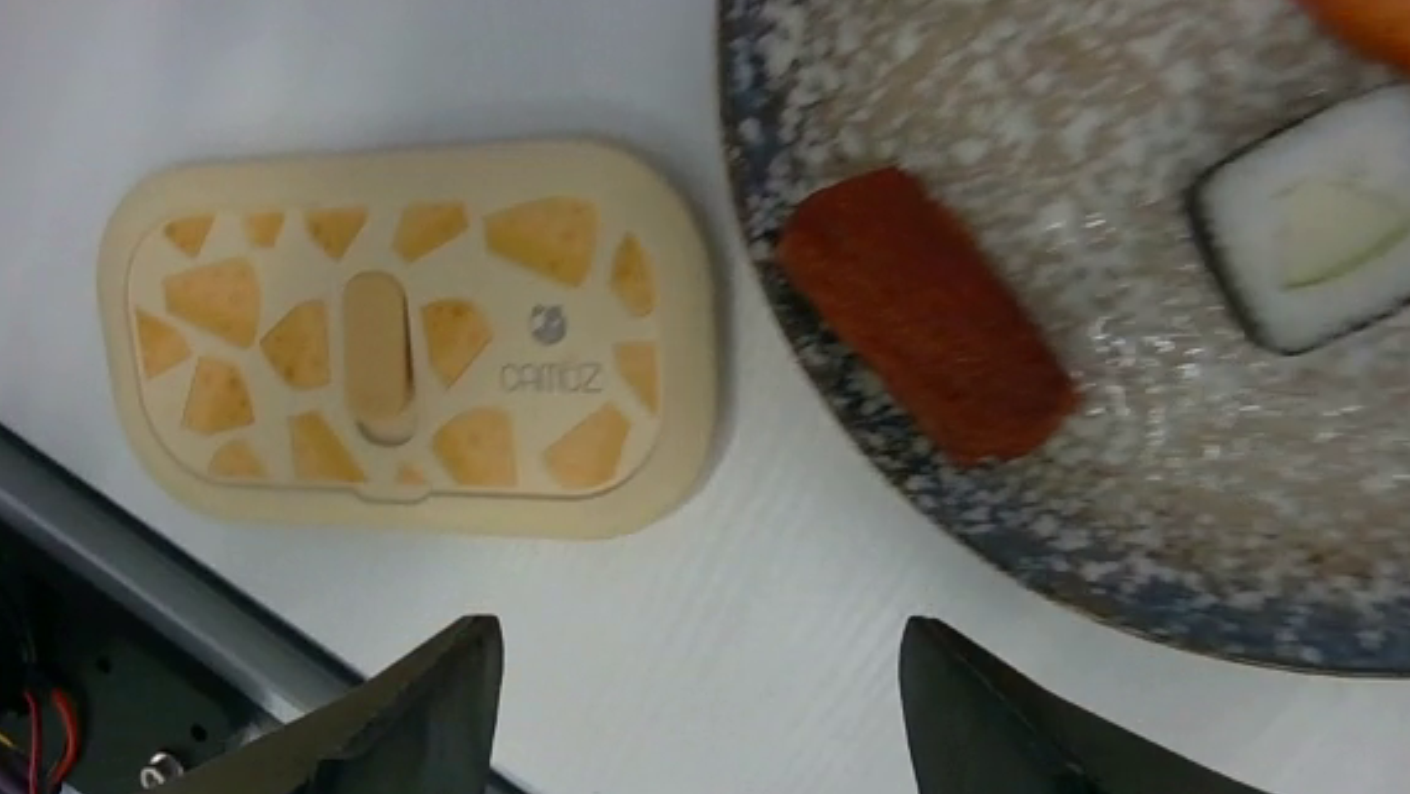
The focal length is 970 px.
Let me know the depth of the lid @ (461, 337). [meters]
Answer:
0.256m
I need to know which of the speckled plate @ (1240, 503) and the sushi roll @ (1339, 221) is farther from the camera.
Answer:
the speckled plate
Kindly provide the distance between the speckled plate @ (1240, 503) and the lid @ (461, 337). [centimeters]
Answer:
19.5cm
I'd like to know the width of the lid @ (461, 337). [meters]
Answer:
0.100m
